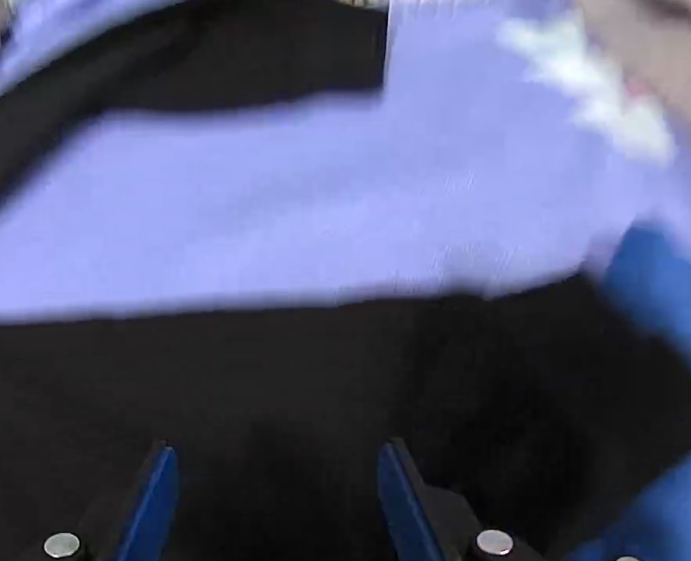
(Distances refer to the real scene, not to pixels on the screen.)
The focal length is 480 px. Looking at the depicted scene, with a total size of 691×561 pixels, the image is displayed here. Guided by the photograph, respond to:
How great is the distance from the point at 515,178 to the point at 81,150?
9.85 inches

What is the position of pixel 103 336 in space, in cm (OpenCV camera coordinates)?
(-10.2, 2.2, 18.4)

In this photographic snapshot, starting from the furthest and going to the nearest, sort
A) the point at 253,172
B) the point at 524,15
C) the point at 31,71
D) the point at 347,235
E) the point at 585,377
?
the point at 524,15
the point at 31,71
the point at 253,172
the point at 347,235
the point at 585,377

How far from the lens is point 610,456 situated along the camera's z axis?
112 millimetres

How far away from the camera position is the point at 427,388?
0.161 meters

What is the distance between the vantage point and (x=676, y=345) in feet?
0.434

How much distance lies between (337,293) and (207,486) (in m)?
0.088

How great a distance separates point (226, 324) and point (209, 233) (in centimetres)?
5.2

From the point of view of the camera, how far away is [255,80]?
0.871 ft

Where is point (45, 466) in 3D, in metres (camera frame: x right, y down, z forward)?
(-0.117, 0.072, 0.152)

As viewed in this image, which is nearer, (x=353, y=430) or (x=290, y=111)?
(x=353, y=430)

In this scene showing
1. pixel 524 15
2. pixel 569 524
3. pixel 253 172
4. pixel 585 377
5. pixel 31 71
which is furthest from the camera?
pixel 524 15

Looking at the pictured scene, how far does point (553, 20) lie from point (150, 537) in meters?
0.412

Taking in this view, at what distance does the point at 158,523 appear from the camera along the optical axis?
0.086 metres

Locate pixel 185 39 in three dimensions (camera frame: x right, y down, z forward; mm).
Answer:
(-101, -165, 282)

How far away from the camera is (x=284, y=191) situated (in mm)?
225

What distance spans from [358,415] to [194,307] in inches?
3.21

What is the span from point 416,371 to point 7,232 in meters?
0.241

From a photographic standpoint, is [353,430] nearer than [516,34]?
Yes

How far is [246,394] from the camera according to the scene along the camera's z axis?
0.542ft

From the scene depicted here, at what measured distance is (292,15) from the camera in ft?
0.906

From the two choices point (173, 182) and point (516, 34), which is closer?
point (173, 182)

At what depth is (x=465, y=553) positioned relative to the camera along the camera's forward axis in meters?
0.073
